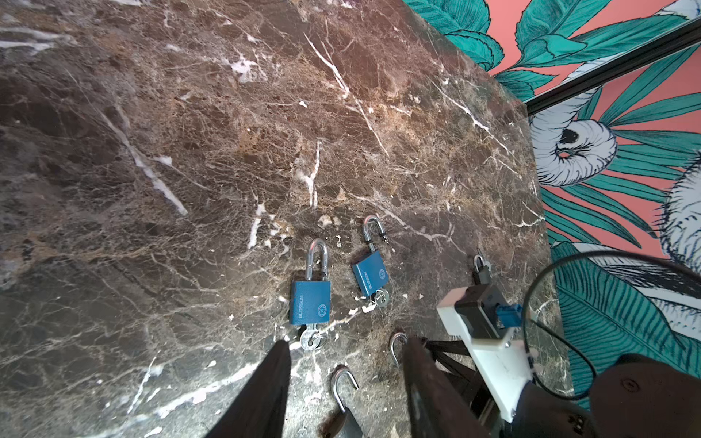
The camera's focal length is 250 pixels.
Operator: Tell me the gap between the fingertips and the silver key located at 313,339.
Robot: Estimated at 144mm.
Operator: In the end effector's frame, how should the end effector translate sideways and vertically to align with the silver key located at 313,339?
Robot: The gripper should go 25mm left and 110mm down.
